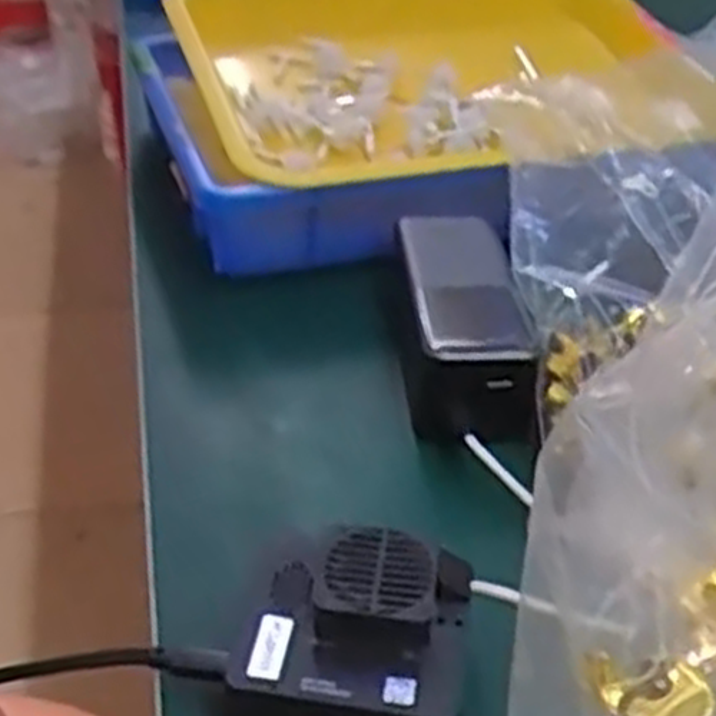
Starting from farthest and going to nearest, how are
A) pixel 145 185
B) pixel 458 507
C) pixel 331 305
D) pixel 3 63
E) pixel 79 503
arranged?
pixel 3 63
pixel 79 503
pixel 145 185
pixel 331 305
pixel 458 507

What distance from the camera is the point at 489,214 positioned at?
0.59 meters

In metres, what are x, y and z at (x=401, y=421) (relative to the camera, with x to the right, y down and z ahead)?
(0.020, 0.029, 0.506)

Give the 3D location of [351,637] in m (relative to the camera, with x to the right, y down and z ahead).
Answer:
(-0.002, 0.093, 0.366)

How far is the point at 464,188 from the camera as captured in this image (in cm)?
59.5

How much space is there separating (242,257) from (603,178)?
198mm

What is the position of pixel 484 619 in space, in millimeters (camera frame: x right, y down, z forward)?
(45, 92, 389)

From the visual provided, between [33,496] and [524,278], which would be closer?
[524,278]

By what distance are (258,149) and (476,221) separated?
0.465 ft

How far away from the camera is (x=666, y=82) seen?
0.60 m

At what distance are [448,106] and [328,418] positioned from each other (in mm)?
233

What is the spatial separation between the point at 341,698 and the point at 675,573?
121 mm

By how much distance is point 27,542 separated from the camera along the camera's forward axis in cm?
144.0

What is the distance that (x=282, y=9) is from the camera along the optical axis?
2.472 ft

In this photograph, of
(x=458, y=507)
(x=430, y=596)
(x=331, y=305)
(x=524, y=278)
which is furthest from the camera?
(x=331, y=305)

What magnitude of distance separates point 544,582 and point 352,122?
0.36 meters

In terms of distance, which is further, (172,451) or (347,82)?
(347,82)

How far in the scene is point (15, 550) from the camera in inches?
56.96

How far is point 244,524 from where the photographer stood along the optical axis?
1.475ft

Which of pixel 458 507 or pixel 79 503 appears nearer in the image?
pixel 458 507

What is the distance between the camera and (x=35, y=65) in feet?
7.04

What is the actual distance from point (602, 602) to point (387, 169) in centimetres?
30.0

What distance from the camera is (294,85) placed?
690 millimetres
